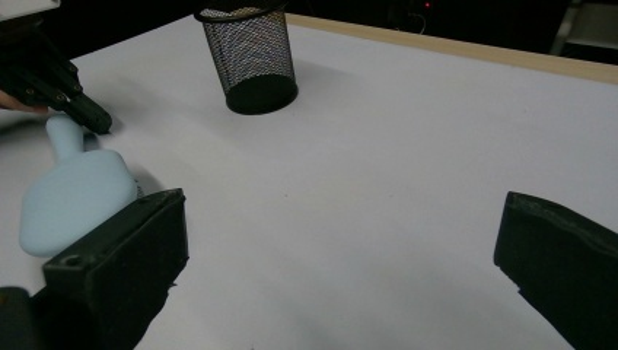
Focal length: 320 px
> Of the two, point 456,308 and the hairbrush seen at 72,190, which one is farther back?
The hairbrush seen at 72,190
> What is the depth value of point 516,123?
0.272m
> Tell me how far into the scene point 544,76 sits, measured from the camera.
0.324m
